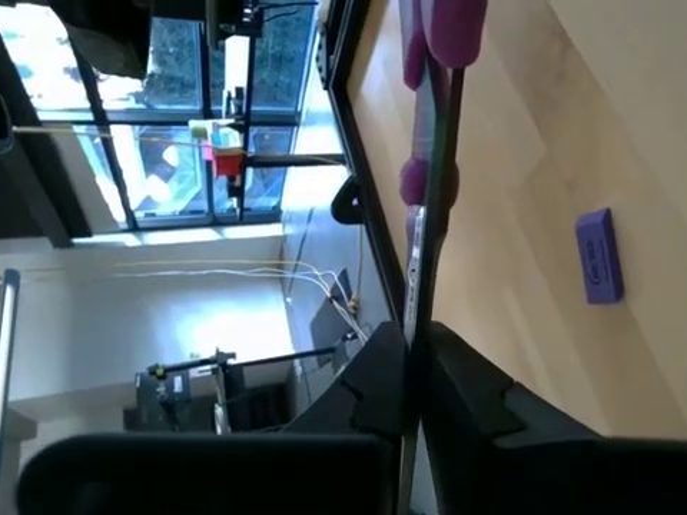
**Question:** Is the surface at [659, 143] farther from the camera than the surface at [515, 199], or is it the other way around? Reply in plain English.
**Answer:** I think the surface at [515, 199].

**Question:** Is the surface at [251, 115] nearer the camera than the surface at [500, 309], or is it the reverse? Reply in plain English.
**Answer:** The surface at [500, 309], it seems.

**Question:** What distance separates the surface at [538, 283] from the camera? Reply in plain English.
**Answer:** Roughly 29.0 centimeters.

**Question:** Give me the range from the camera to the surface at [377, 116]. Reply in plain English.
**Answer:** Roughly 51.6 centimeters.

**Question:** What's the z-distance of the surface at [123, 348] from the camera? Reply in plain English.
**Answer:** Around 371.1 centimeters.

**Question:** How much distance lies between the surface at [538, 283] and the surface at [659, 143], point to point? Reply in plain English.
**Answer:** Roughly 11.2 centimeters in a straight line.

